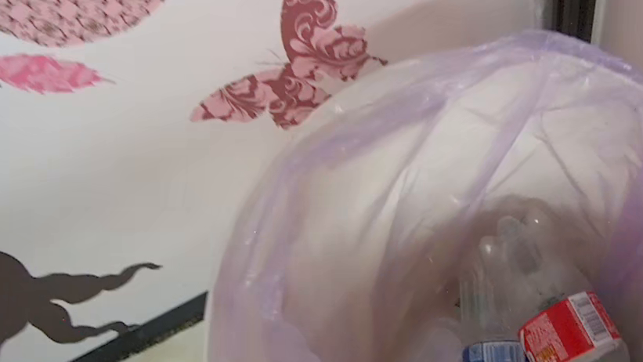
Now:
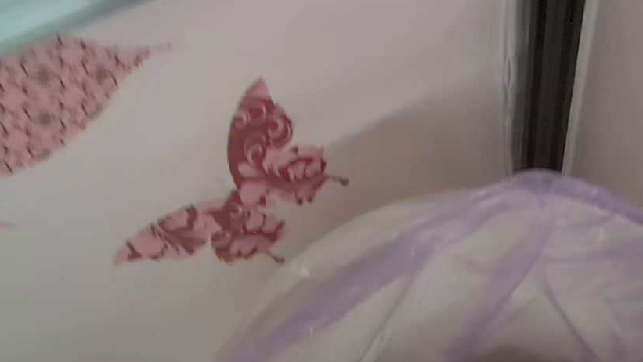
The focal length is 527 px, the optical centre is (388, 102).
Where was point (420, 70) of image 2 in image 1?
out of view
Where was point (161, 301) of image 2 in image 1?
[230, 156]
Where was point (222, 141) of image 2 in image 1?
[275, 18]
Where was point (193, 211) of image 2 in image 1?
[253, 79]
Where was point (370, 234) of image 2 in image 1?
[392, 81]
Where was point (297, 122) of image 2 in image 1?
[340, 4]
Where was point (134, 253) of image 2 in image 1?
[207, 113]
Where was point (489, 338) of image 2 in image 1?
[499, 185]
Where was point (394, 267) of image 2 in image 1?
[414, 112]
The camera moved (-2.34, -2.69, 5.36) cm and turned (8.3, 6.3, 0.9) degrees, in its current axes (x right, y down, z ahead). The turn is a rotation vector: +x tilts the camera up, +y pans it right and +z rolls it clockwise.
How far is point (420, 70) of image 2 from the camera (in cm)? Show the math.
Same point in image 1: out of view, so can't triangulate
Estimated depth ≈ 43.7 cm
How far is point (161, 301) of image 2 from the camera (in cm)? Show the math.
Same point in image 1: (230, 156)
Lens distortion: small, but non-square pixels can throw off triangulation
Estimated depth ≈ 43.8 cm
